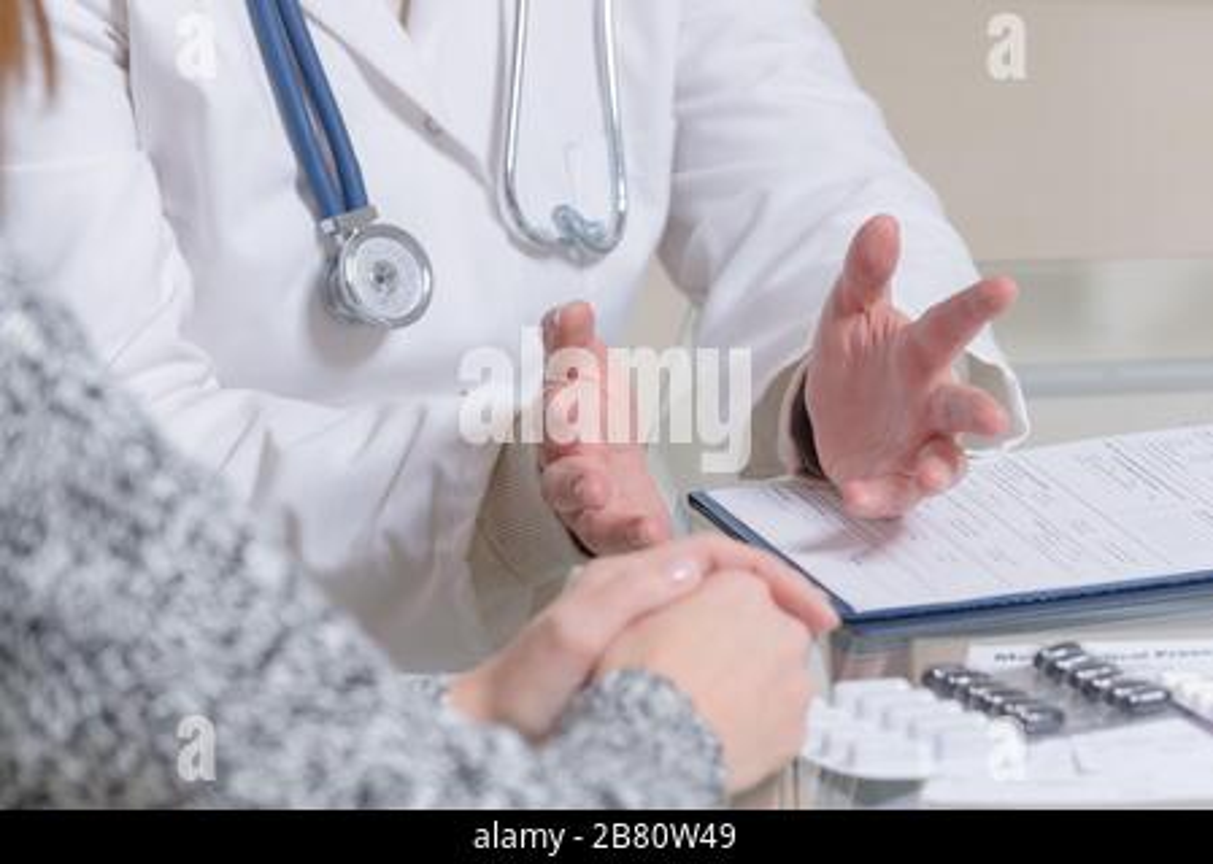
Between the stethoscope chest piece near (x=379, y=276) and pixel (x=1038, y=668), the lens is nearest to pixel (x=1038, y=668).
Between pixel (x=201, y=635) and pixel (x=1081, y=530), the lens is nearest to pixel (x=201, y=635).
Pixel (x=857, y=546) lies at roughly one hundred three centimetres from the camera.
